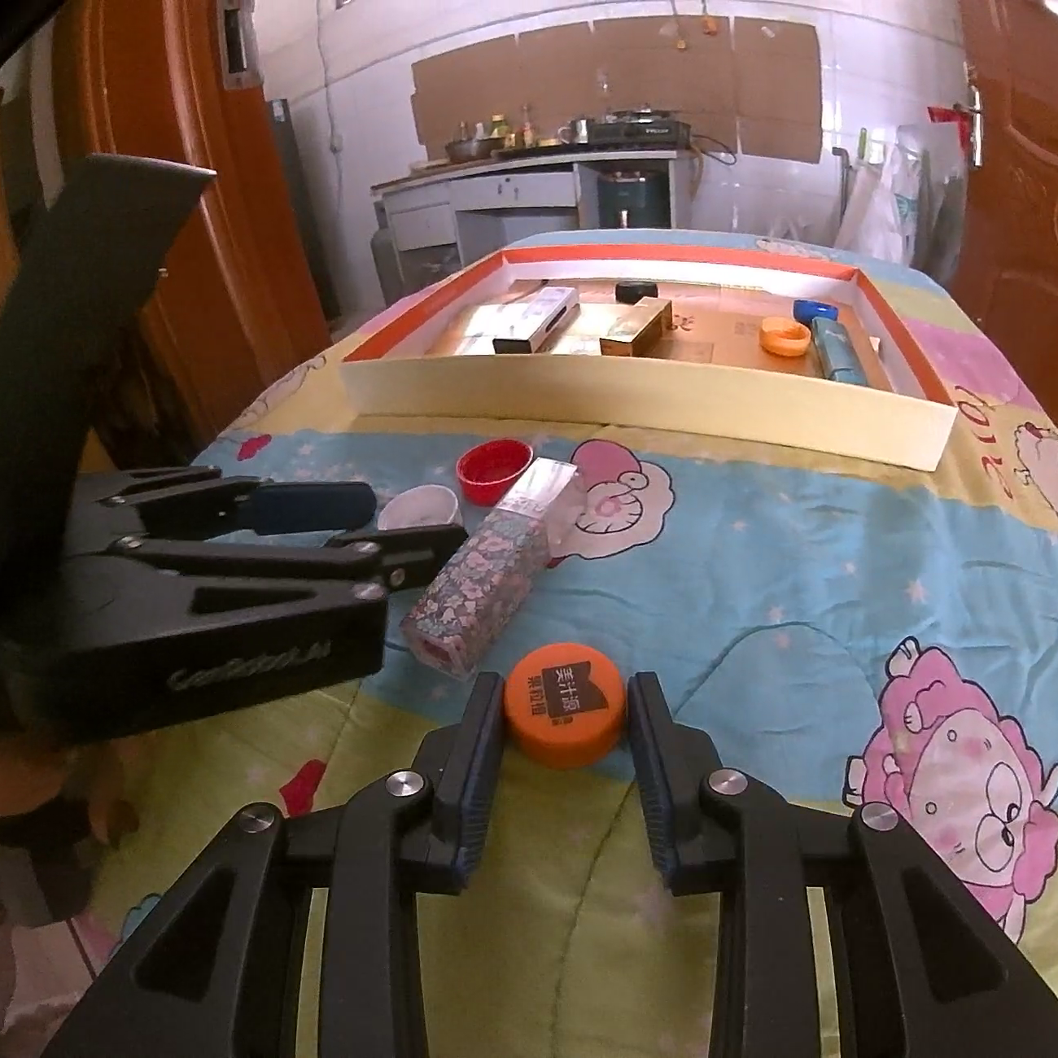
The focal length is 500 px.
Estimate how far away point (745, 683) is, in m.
0.127
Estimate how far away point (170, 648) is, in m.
0.062
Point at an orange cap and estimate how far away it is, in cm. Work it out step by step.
Pixel: (564, 696)
Endpoints: (559, 643), (570, 768)
Apparent span = √((570 − 559)² + (768 − 643)²) = 125 px
Real span ≈ 3.0 cm
Distance from the camera = focal length × real span / apparent span = 500 × 3.0 / 125 = 12.0 cm
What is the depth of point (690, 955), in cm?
8.1
